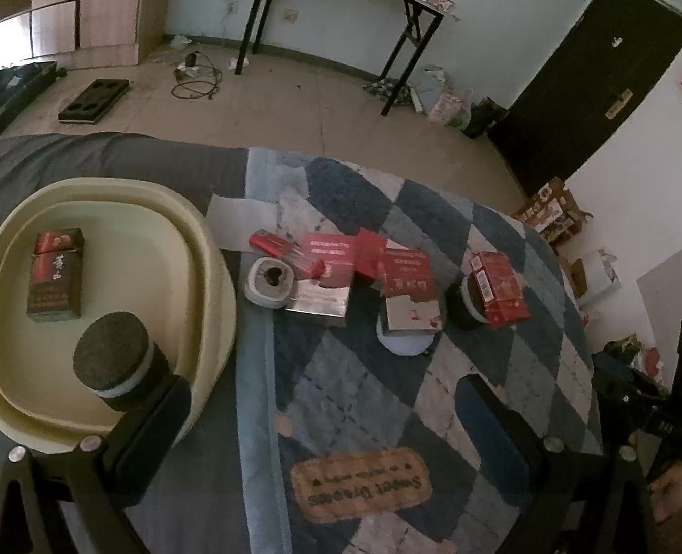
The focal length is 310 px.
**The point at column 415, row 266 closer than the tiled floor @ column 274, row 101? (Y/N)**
Y

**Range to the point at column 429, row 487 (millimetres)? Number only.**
259

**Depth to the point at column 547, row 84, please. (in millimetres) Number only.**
1550

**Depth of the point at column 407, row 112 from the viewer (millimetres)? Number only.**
1741

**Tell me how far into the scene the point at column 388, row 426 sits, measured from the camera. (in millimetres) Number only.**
278

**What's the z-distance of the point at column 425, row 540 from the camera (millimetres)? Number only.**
226

